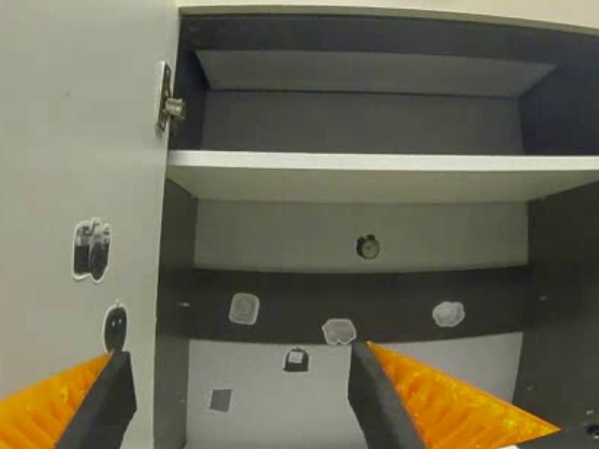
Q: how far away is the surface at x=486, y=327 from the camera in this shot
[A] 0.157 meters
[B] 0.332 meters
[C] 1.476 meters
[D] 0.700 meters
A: [D]
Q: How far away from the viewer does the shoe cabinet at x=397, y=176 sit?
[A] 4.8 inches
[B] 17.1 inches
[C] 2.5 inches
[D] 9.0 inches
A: [B]
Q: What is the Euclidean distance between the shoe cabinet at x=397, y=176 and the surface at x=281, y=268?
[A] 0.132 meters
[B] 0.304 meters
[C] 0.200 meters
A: [B]
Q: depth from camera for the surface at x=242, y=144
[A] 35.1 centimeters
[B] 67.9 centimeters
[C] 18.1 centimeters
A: [B]
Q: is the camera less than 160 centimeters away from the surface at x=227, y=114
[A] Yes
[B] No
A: [A]
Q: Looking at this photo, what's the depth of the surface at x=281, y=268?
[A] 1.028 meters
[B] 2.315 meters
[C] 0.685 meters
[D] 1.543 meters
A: [C]
